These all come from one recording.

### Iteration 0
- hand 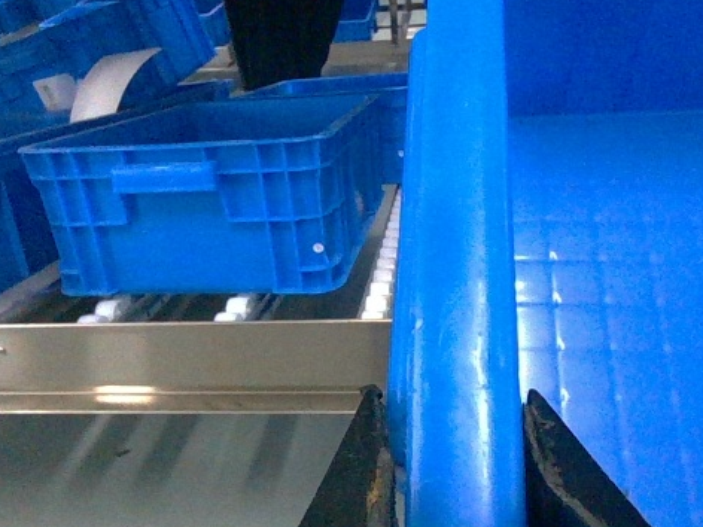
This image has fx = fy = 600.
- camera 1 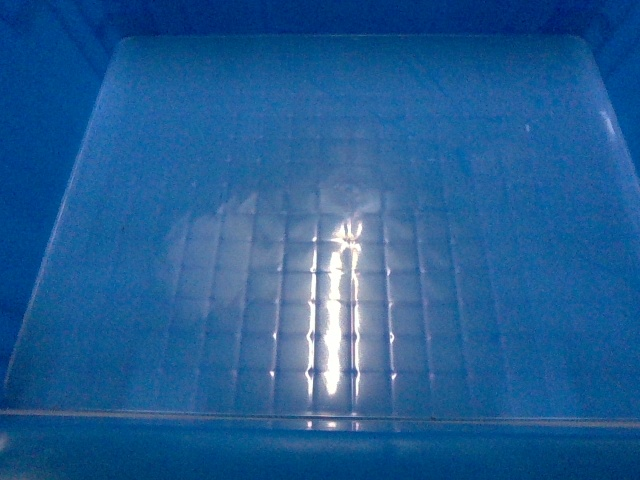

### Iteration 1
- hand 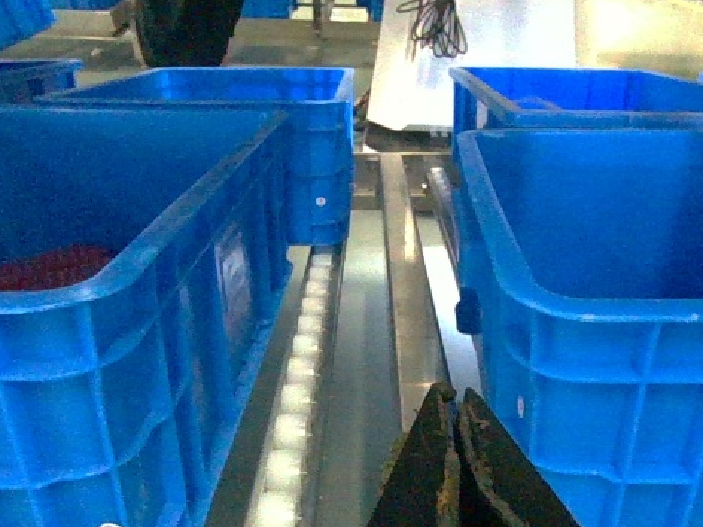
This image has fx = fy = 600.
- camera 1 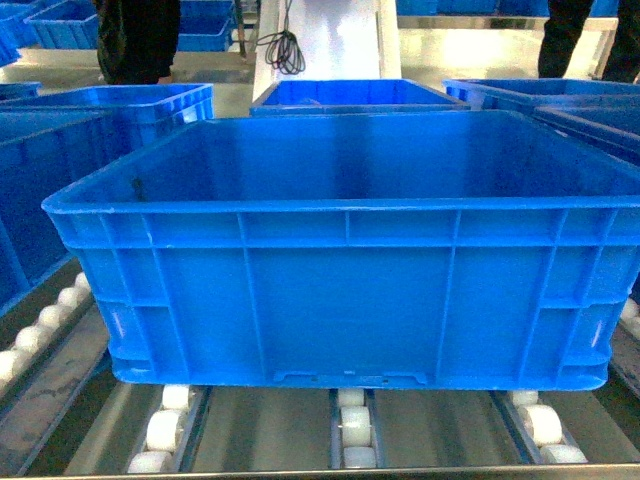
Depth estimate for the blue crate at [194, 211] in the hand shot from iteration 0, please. I'd say 0.598 meters.
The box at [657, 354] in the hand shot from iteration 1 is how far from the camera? Maybe 0.199 meters.
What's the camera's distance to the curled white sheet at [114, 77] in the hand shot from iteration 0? 1.012 meters, roughly.
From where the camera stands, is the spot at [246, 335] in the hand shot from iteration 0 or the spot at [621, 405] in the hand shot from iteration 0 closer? Pretty sure it's the spot at [621, 405] in the hand shot from iteration 0.
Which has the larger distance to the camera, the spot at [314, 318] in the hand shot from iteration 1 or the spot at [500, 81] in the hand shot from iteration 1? It's the spot at [500, 81] in the hand shot from iteration 1.
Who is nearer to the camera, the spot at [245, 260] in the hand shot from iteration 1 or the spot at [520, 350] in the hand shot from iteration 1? That would be the spot at [520, 350] in the hand shot from iteration 1.
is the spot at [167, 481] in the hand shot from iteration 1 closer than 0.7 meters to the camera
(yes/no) Yes.
